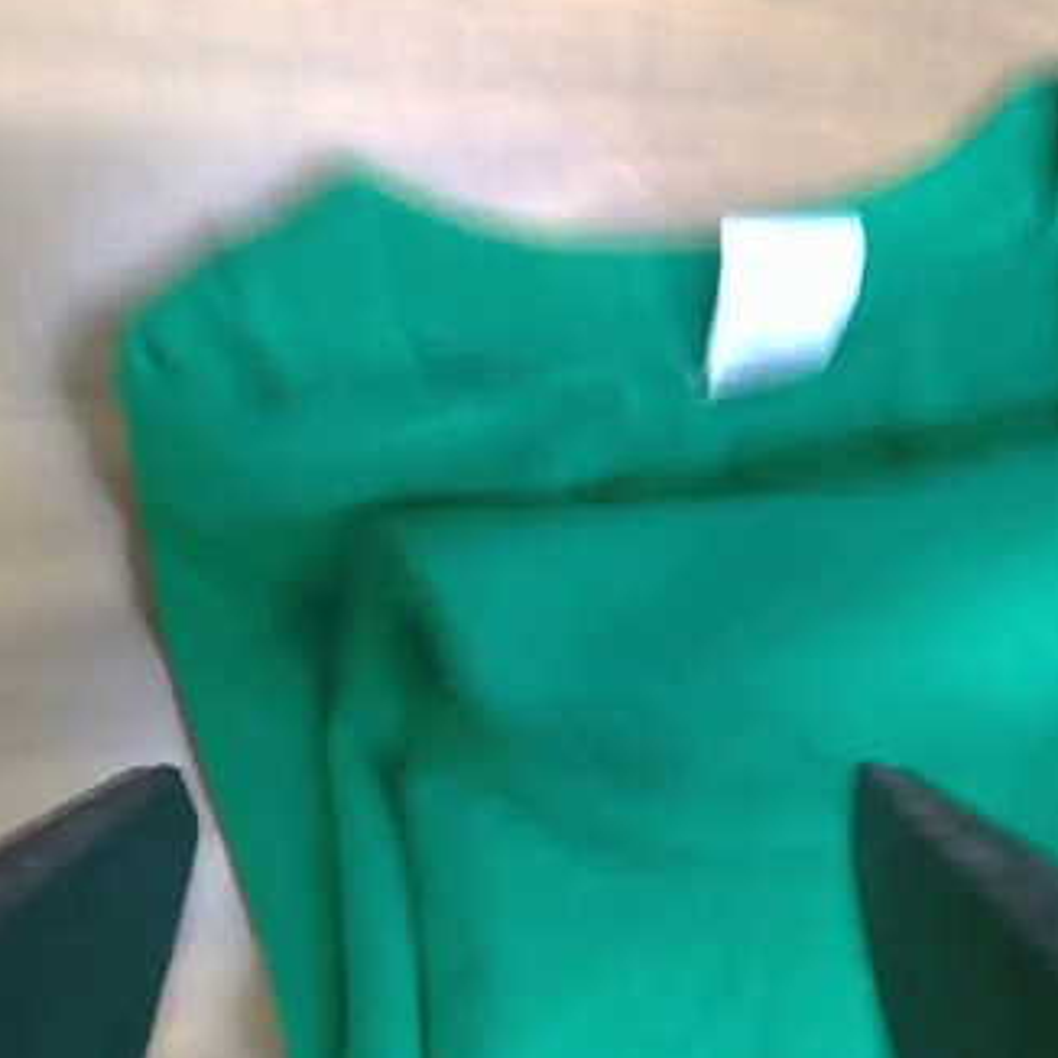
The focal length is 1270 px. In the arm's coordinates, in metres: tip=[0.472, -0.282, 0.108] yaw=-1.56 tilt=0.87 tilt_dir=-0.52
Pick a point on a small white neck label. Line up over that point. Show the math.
Small white neck label: pixel (790, 267)
Spot straight below the gripper: (291, 674)
Gap right in the image: about 0.093 m
Gap up in the image: about 0.071 m
Image right, in the arm's axes = (cos(yaw), sin(yaw)) = (cos(-1.56), sin(-1.56)) = (0.011, -1.000)
Image up, in the arm's axes = (-sin(yaw), cos(yaw)) = (1.000, 0.011)
Move = gap right * image right + gap up * image up = 0.093 * (0.011, -1.000) + 0.071 * (1.000, 0.011) = (0.072, -0.092) m
Goal = tip + move = (0.472, -0.282) + (0.072, -0.092) = (0.544, -0.374) m
Length of the move = sqrt(0.072^2 + (-0.092)^2) = 0.117 m
Lined up before moving (within 0.02 m)? 0.117 >= 0.02, so no
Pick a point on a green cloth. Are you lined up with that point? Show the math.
Green cloth: pixel (543, 631)
Spot straight below the gripper: (291, 674)
Gap right in the image: about 0.037 m
Gap up in the image: about 0.008 m
Image right, in the arm's axes = (cos(yaw), sin(yaw)) = (cos(-1.56), sin(-1.56)) = (0.011, -1.000)
Image up, in the arm's axes = (-sin(yaw), cos(yaw)) = (1.000, 0.011)
Move = gap right * image right + gap up * image up = 0.037 * (0.011, -1.000) + 0.008 * (1.000, 0.011) = (0.008, -0.037) m
Goal = tip + move = (0.472, -0.282) + (0.008, -0.037) = (0.480, -0.319) m
Length of the move = sqrt(0.008^2 + (-0.037)^2) = 0.038 m
Lined up (within 0.02 m)? 0.038 >= 0.02, so no
